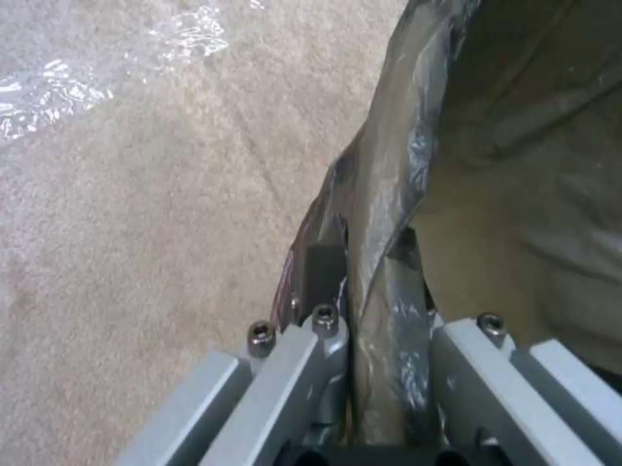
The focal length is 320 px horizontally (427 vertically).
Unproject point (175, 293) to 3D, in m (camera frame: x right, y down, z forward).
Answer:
(-0.130, 0.042, 0.306)

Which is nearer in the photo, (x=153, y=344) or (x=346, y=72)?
(x=153, y=344)

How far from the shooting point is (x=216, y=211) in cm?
33.6

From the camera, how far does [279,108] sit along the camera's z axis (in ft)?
1.276

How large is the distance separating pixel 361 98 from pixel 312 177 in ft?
0.409

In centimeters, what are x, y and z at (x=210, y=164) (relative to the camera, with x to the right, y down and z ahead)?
(-10.7, -5.9, 34.5)

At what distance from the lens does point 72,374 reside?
0.267 meters

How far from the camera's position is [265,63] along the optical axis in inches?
15.54

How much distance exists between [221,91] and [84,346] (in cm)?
23.9

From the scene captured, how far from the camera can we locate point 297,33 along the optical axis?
421mm

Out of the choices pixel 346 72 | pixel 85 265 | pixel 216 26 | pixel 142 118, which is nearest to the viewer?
pixel 85 265

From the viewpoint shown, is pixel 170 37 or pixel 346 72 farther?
pixel 346 72

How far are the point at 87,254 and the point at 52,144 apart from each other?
0.088 metres

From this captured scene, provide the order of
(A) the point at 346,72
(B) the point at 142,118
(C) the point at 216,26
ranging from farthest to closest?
(A) the point at 346,72, (C) the point at 216,26, (B) the point at 142,118

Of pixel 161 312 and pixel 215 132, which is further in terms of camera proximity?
pixel 215 132

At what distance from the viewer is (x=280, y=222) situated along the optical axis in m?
0.358

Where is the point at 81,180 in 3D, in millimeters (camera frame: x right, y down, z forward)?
(-216, -40, 299)

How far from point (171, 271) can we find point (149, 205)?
5.5 centimetres

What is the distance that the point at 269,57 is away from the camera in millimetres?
399

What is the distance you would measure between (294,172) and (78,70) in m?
0.235

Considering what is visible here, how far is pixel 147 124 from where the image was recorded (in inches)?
13.04

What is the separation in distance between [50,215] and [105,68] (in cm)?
12.7

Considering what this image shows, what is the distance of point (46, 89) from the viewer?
306 millimetres
